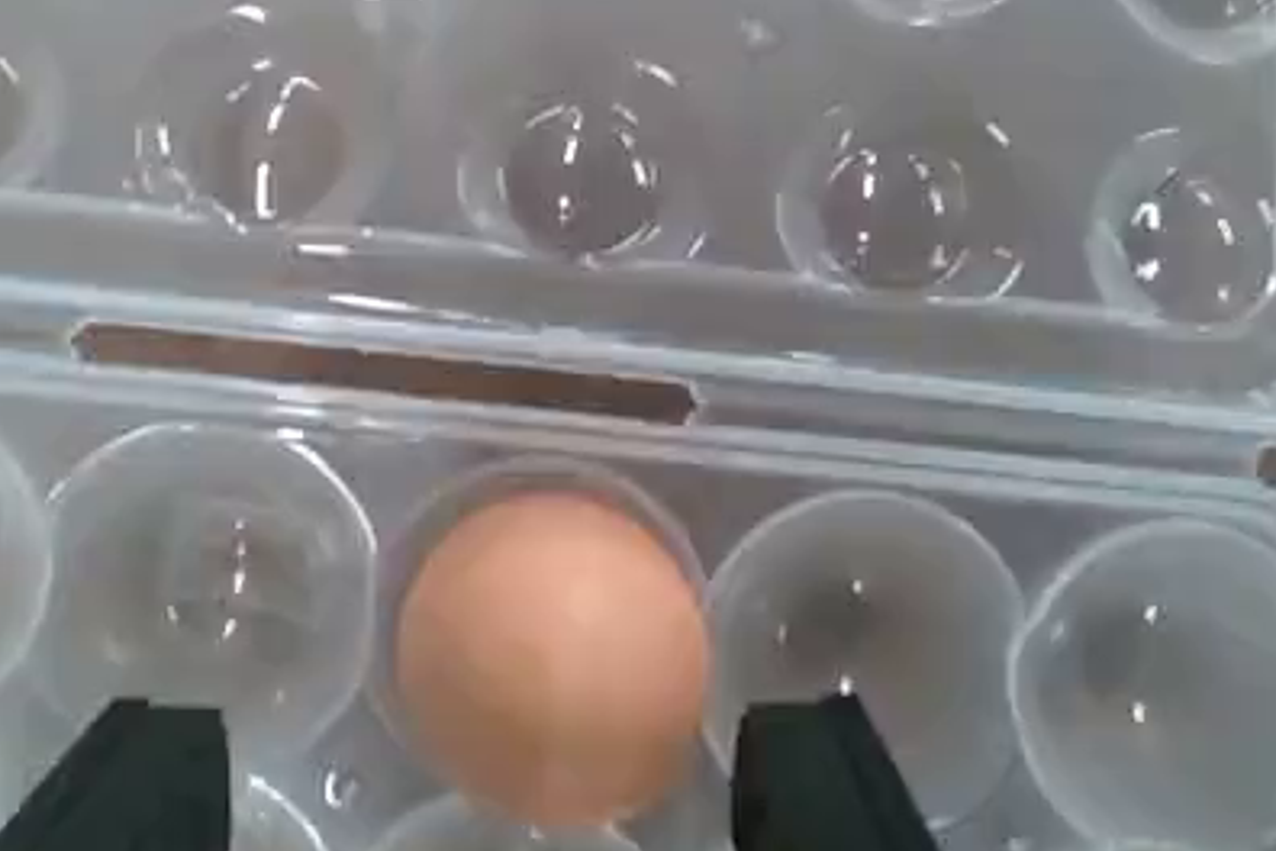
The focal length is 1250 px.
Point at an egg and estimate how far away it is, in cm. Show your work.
Pixel: (549, 626)
Endpoints: (551, 491), (551, 826)
Span in the image = 826 - 491 = 335 px
Physical span ~ 4.3 cm
Depth = focal length * physical span / span in the image = 1250 * 4.3 / 335 = 16.0 cm
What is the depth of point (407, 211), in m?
0.184
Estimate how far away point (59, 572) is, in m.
0.179
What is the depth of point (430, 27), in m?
0.188
